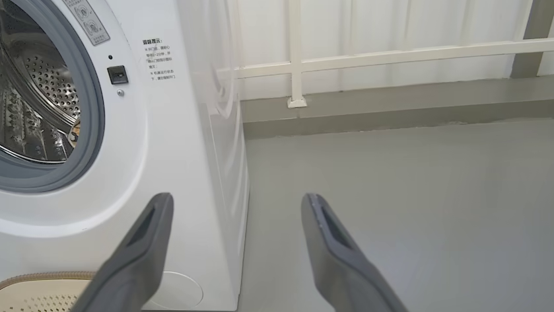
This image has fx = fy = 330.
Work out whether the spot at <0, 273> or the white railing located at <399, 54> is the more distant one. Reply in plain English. From the camera's viewpoint, the farther of the spot at <0, 273> and the white railing located at <399, 54> is the white railing located at <399, 54>.
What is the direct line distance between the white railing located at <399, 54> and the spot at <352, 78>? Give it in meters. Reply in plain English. distance from the white railing located at <399, 54> to the spot at <352, 78> is roughly 0.202 meters
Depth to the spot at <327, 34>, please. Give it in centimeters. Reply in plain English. The distance between the lens and the spot at <327, 34> is 113.1 centimeters.
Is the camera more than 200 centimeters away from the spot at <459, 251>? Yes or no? no
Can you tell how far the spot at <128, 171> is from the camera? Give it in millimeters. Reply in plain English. From where the picture was taken, the spot at <128, 171> is about 428 millimeters away.
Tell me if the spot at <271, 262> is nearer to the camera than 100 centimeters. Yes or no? yes
